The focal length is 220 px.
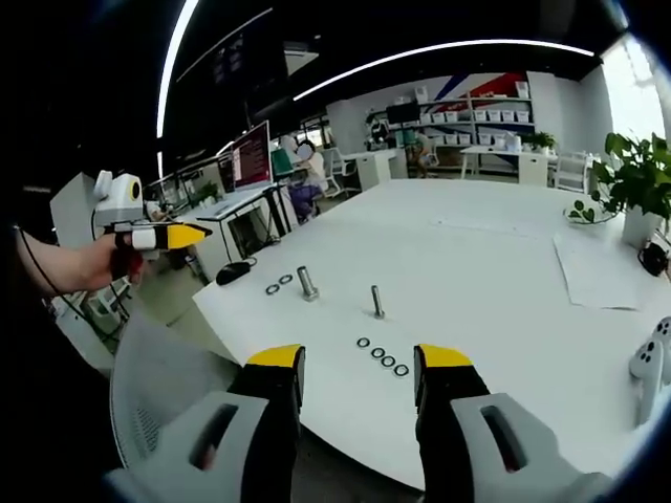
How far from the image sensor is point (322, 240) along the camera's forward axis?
2.193 feet

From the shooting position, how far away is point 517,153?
6.488 feet

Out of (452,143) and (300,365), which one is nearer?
(300,365)

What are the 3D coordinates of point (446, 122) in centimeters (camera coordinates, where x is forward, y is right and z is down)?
(415.9, 217.7, -296.4)

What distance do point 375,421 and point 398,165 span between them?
4114mm

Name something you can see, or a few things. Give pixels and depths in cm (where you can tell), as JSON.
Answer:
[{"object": "white table", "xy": [503, 252], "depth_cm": 41.3}, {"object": "potted plant", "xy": [637, 183]}, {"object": "thicker bolt", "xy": [307, 283], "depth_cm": 40.9}, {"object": "slim threaded stud", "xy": [377, 302], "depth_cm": 33.0}, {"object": "black mouse", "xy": [233, 271], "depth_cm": 56.3}]

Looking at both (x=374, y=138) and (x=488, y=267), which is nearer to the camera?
(x=488, y=267)

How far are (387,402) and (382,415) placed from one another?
0.058ft

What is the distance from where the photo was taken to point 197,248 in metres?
1.787

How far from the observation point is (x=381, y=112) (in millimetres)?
4832

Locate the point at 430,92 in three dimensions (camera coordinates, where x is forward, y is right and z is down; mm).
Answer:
(4161, 1924, -3862)

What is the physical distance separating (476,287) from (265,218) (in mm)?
2445

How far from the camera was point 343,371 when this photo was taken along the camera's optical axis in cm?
26.5

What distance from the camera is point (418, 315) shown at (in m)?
0.327

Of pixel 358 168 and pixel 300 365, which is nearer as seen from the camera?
pixel 300 365

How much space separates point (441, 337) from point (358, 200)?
797 mm

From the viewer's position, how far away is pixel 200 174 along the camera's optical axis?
4349 mm

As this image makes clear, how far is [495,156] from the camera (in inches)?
151.95
